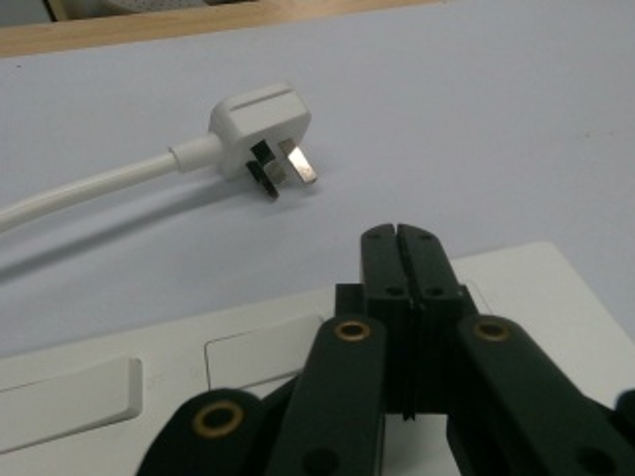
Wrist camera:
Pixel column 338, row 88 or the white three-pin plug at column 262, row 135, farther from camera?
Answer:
pixel column 338, row 88
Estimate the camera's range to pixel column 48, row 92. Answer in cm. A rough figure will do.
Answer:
22 cm
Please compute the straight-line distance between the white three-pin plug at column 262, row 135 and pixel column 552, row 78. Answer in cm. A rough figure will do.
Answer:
19 cm
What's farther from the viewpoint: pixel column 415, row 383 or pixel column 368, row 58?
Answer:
pixel column 368, row 58
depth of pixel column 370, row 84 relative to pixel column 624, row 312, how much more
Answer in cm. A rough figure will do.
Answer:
10 cm
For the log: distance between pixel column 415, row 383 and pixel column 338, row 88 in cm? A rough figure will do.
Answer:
19 cm
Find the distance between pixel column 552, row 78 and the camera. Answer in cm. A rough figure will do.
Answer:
25 cm
